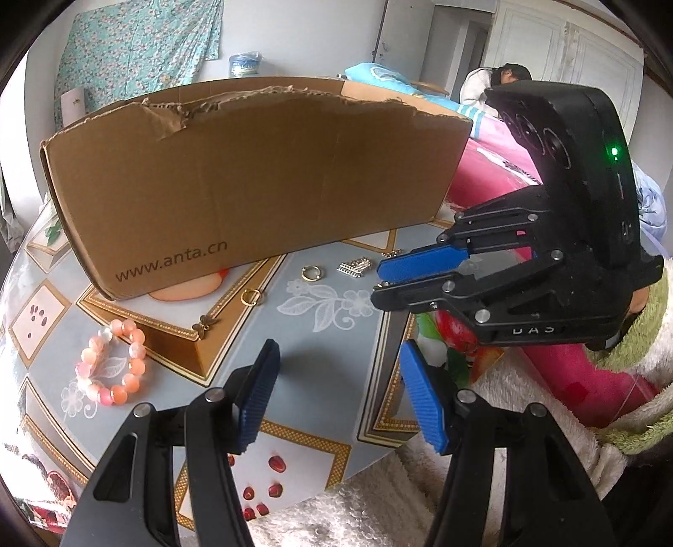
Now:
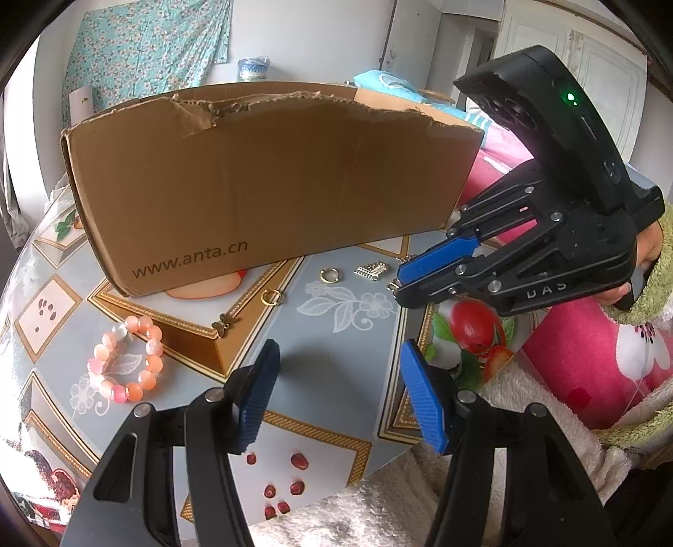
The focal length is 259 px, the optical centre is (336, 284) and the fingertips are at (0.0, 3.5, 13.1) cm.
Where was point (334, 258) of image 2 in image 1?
[317, 255]
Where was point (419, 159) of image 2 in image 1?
[404, 151]
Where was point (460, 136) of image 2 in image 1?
[447, 126]
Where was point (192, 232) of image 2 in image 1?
[168, 235]
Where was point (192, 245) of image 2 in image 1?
[172, 247]
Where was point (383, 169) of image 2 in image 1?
[365, 163]
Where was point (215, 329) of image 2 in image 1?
[195, 331]
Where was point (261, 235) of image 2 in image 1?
[241, 235]
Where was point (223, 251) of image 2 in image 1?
[203, 252]
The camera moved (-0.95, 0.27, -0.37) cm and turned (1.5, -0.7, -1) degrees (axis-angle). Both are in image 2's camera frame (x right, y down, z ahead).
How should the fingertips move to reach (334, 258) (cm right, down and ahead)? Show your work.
Match in image 1: (317, 255)
Lens distortion: small
Without the rotation = (317, 255) rotated by (-1.5, 0.7, 1) degrees = (321, 262)
Parallax in x = 321 − 334 = -13 px
Pixels from centre = 321 − 336 = -15 px
Depth = (focal length × move right − pixels from centre × move ahead) / parallax = (259 × (-0.95) − (-15) × (-0.37)) / (-13) = (-246.05 − 5.55) / (-13) = -251.6 / (-13) = 19.4 cm
Right of the camera = (x − centre x) × depth / focal length = (334 − 336) × 19.4 / 259 = -0.1 cm
Down from the camera = (y − centre y) × depth / focal length = (258 − 284) × 19.4 / 259 = -1.9 cm
Offset = (right, down, depth) − fingertips = (-0.1, -1.9, 19.4) − (0.0, 3.5, 13.1) = (-0.1, -5.4, 6.3) cm
If I closed now, would that point be between the fingertips? no
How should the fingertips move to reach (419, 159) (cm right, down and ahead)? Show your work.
Match in image 1: (404, 151)
Lens distortion: too large to triangulate
Depth ≈ 16.5 cm
Right of the camera ≈ 6.0 cm
Down from the camera ≈ -9.1 cm
Offset = (right, down, depth) − fingertips = (6.0, -9.1, 16.5) − (0.0, 3.5, 13.1) = (6.0, -12.6, 3.4) cm
If I closed now, would that point be between the fingertips? no
